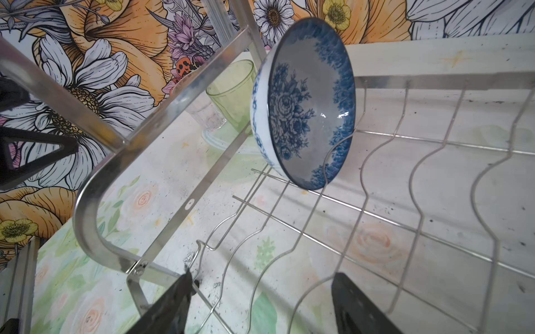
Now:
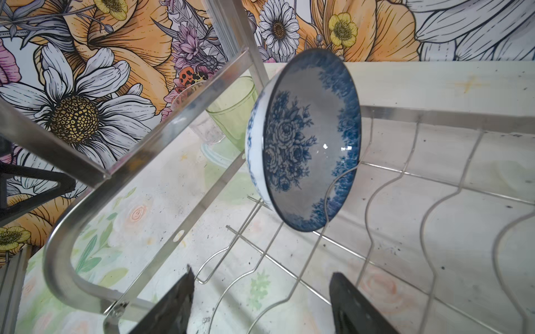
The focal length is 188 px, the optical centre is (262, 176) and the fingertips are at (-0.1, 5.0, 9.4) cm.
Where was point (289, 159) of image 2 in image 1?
[289, 130]
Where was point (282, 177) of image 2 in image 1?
[283, 148]
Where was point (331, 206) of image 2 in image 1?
[329, 171]
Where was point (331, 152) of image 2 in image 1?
[328, 123]
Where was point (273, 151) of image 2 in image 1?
[274, 123]
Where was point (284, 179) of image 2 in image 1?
[285, 149]
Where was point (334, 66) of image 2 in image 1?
[329, 37]
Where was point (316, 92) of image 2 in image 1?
[313, 64]
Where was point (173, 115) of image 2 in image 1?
[176, 94]
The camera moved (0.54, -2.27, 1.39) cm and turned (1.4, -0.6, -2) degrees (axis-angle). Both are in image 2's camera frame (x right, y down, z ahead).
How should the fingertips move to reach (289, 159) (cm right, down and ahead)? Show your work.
Match in image 1: (289, 130)
Lens distortion: small, but non-square pixels can throw off triangulation
Depth ≈ 18.1 cm
Right of the camera = (x - centre x) × depth / focal length = (289 - 262) × 18.1 / 188 = 2.6 cm
Down from the camera = (y - centre y) × depth / focal length = (159 - 176) × 18.1 / 188 = -1.6 cm
From the fingertips = (right, down, depth) - fingertips = (2.6, -1.6, 18.1) - (-0.1, 5.0, 9.4) = (2.7, -6.6, 8.7) cm
If I closed now, would that point be between the fingertips? no
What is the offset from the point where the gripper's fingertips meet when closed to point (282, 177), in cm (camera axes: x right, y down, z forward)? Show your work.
Match in image 1: (283, 148)
Lens distortion: small, but non-square pixels can throw off triangulation
Depth ≈ 17.4 cm
Right of the camera = (x - centre x) × depth / focal length = (282 - 262) × 17.4 / 188 = 1.9 cm
Down from the camera = (y - centre y) × depth / focal length = (177 - 176) × 17.4 / 188 = 0.1 cm
From the fingertips = (right, down, depth) - fingertips = (1.9, 0.1, 17.4) - (-0.1, 5.0, 9.4) = (2.0, -4.9, 8.0) cm
If I closed now, would that point be between the fingertips? no
